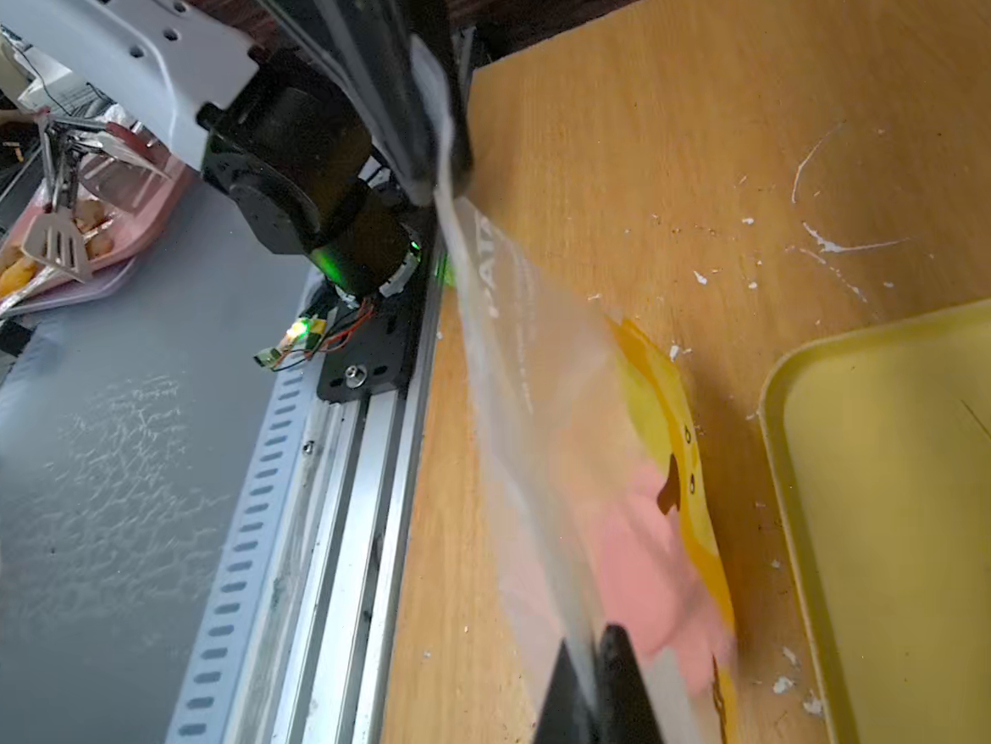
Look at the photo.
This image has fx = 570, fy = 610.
The left/right displacement of the tray at 784,394 relative to the tool tip is 95 mm right.
